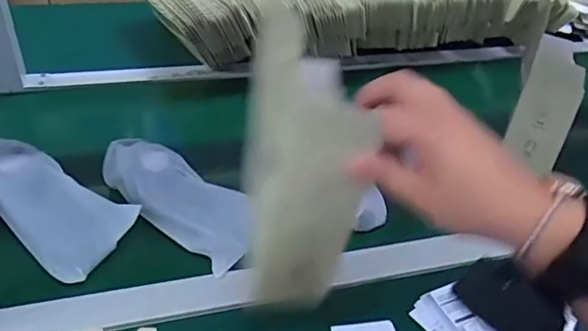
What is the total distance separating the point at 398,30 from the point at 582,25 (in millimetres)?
424

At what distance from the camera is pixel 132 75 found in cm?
81.2

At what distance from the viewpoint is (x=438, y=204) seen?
0.32 m

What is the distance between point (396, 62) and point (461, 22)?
0.457 ft

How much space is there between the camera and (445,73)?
93.8cm

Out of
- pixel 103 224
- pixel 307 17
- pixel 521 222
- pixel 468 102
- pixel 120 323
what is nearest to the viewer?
pixel 521 222

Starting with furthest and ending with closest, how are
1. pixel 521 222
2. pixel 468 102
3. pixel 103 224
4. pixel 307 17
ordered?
pixel 468 102 > pixel 307 17 > pixel 103 224 > pixel 521 222

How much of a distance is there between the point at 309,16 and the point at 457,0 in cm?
27.4

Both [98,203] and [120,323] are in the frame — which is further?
[98,203]

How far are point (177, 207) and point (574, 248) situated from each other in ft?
1.24

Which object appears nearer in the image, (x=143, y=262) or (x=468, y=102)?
(x=143, y=262)

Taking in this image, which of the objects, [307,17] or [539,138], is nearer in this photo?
[539,138]

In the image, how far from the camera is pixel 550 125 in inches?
22.12

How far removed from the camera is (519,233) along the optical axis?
0.29 metres

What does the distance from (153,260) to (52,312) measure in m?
0.11

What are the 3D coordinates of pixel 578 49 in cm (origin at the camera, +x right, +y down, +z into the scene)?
(59.0, -24.1, 107.6)

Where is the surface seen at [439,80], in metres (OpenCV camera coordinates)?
(0.263, -0.154, 0.943)

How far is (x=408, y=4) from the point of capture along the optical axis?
0.85m

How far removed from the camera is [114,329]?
449 millimetres

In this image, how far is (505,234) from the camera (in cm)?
29.8

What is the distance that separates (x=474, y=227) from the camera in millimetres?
309

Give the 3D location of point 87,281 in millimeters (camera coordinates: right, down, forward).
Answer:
(-200, 112, 521)

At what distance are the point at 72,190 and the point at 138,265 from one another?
10.1 cm
